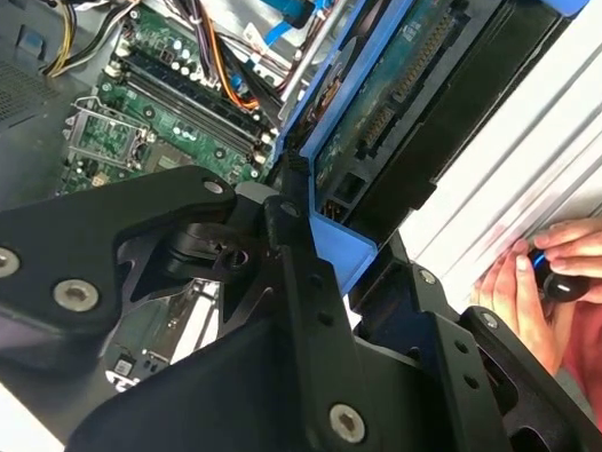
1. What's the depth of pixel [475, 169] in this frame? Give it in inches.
17.6
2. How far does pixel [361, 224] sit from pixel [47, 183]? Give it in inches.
17.0
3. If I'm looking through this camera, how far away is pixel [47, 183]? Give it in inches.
18.0
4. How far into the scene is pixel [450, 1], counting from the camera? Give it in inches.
3.7
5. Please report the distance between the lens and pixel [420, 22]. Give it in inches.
4.1
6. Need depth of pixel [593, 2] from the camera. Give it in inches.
14.5
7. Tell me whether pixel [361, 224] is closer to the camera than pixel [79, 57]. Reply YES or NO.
YES
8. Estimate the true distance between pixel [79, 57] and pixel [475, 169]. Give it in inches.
15.0
